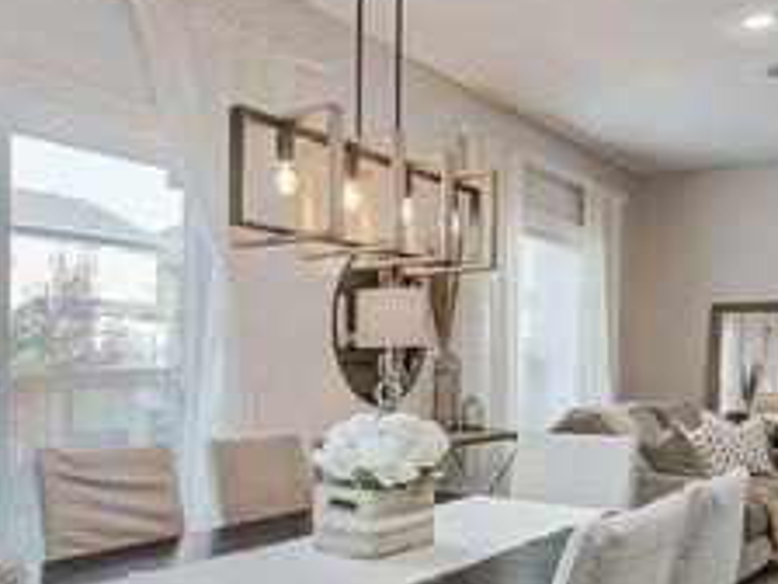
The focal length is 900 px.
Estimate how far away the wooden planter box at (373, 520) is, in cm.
213.1
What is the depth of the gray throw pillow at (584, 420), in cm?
464.1
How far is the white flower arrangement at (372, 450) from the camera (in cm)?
210.0
